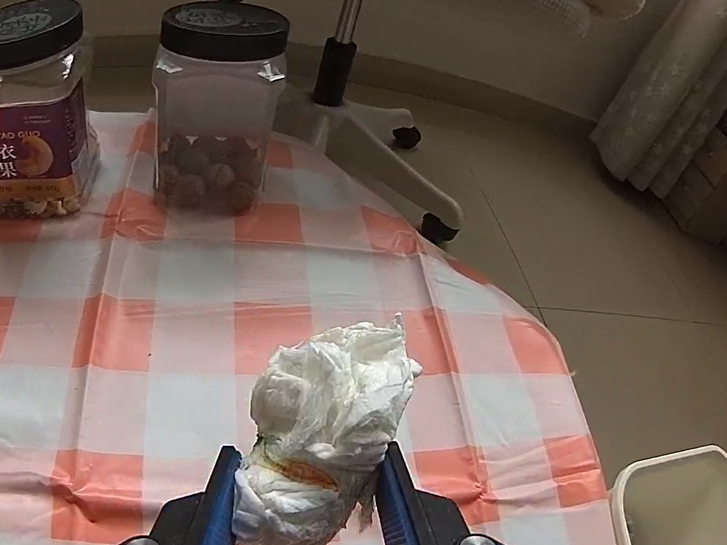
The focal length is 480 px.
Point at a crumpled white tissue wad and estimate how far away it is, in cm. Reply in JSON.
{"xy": [331, 405], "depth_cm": 10.2}
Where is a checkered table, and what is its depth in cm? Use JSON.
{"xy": [11, 374], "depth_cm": 26.6}
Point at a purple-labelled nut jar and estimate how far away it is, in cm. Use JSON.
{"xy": [31, 112], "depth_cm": 25.6}
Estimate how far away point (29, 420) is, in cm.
25.3
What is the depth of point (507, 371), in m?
0.347
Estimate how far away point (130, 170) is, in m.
0.383
